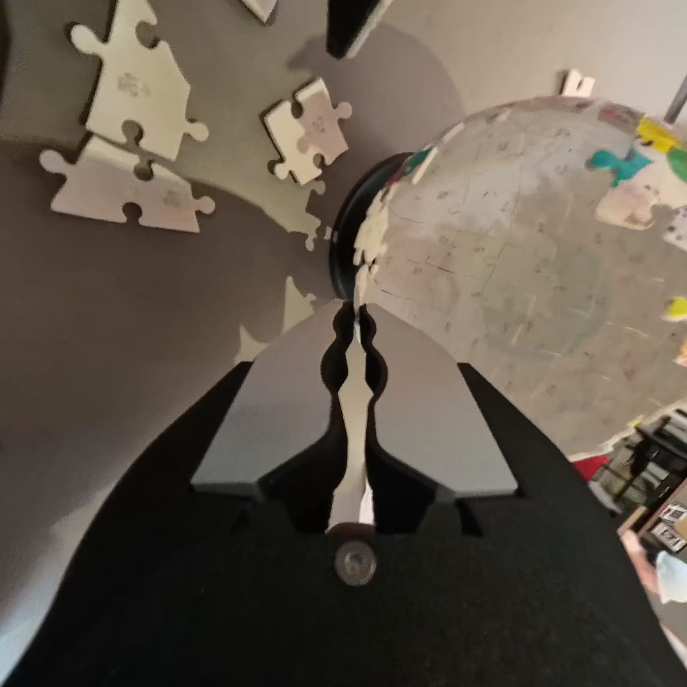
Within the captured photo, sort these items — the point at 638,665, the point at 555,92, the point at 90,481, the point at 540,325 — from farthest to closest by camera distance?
the point at 555,92, the point at 90,481, the point at 540,325, the point at 638,665

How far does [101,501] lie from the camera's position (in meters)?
0.167

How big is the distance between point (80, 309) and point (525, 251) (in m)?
0.146

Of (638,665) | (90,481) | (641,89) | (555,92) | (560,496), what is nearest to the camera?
(638,665)

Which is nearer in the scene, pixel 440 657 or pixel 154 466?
pixel 440 657

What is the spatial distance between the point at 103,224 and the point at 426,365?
0.377ft

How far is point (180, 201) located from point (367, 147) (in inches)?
3.22

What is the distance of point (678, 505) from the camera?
305.5 centimetres

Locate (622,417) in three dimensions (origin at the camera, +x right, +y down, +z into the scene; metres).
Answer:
(0.075, 0.019, 0.085)

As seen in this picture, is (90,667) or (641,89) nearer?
(90,667)

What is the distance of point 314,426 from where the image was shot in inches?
3.00

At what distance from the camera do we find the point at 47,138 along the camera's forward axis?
0.097m

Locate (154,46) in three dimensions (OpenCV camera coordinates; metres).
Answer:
(-0.055, -0.088, 0.097)

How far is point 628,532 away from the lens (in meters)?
2.092

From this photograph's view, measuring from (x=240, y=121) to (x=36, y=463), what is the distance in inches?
6.17

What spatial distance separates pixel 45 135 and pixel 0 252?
3.8 cm

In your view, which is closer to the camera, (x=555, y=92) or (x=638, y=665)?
(x=638, y=665)

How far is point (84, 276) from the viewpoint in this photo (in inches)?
4.65

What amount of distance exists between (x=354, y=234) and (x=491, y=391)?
10.4 centimetres

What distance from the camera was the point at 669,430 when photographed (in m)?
3.754

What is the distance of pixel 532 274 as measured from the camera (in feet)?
0.269

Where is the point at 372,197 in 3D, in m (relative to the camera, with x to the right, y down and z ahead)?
(0.015, -0.070, 0.154)

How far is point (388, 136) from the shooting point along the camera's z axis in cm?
14.6
